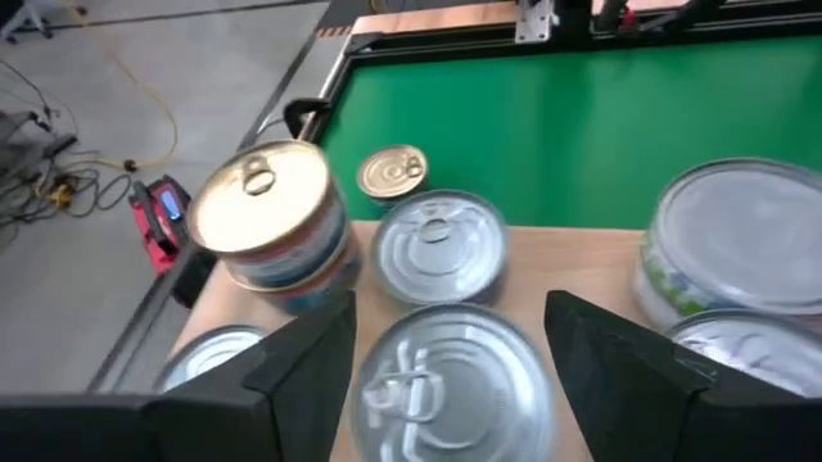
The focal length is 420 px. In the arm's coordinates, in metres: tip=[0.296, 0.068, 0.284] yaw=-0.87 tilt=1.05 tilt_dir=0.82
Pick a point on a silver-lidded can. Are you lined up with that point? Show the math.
Silver-lidded can: pixel (448, 384)
Spot straight below the gripper: (476, 394)
Error right in the image ~ -0.013 m
Error up in the image ~ 0.007 m
Image right, in the arm's axes = (cos(yaw), sin(yaw)) = (cos(-0.87), sin(-0.87)) = (0.645, -0.764)
Image up, in the arm's axes = (-sin(yaw), cos(yaw)) = (0.764, 0.645)
Move = error right * image right + error up * image up = -0.013 * (0.645, -0.764) + 0.007 * (0.764, 0.645) = (-0.003, 0.014) m
Target = tip + move = (0.296, 0.068) + (-0.003, 0.014) = (0.293, 0.082) m
Distance to move = sqrt((-0.003)**2 + 0.014**2) = 0.014 m
Lined up (within 0.02 m)? 0.014 < 0.02, so yes
